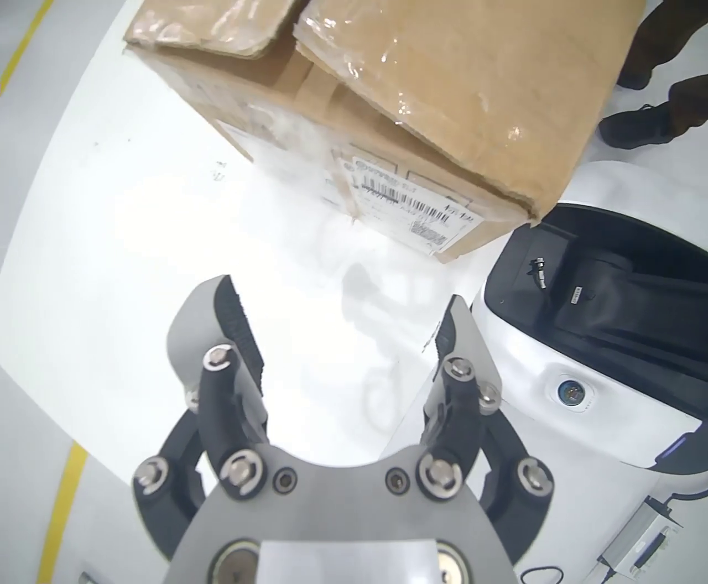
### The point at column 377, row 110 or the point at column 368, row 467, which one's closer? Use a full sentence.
Of the two, the point at column 368, row 467 and the point at column 377, row 110, the one nearest the camera is the point at column 368, row 467.

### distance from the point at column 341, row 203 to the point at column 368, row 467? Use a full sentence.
Taking depth into account, the point at column 341, row 203 and the point at column 368, row 467 are 8.8 inches apart.

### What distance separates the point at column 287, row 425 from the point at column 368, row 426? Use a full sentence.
The 3D distance between the point at column 287, row 425 and the point at column 368, row 426 comes to 3.5 inches.

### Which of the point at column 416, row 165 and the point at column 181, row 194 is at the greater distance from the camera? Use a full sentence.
Between the point at column 416, row 165 and the point at column 181, row 194, the object deeper in the scene is the point at column 181, row 194.

